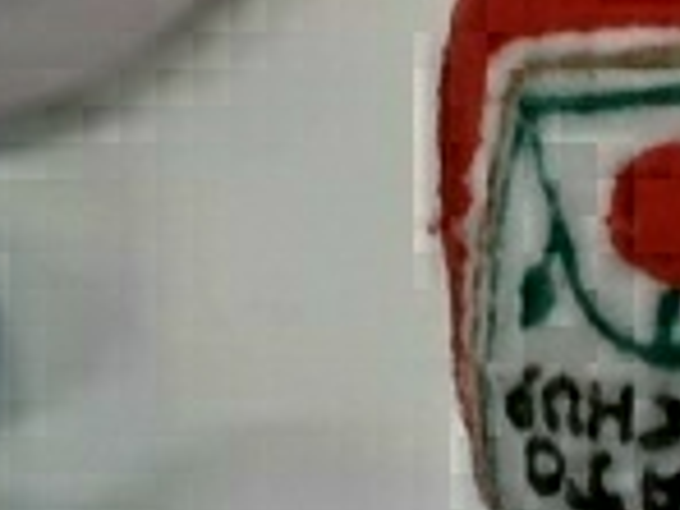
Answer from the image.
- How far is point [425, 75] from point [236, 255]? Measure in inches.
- approx. 2.9 inches
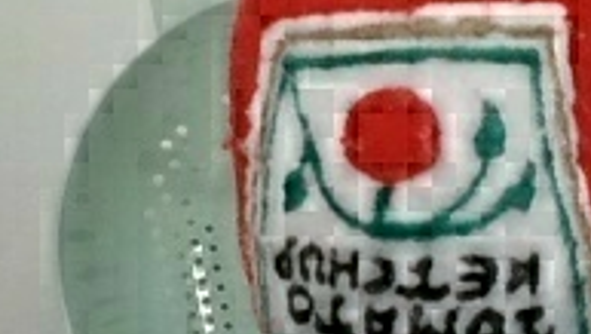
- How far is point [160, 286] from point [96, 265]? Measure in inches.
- approx. 1.0 inches
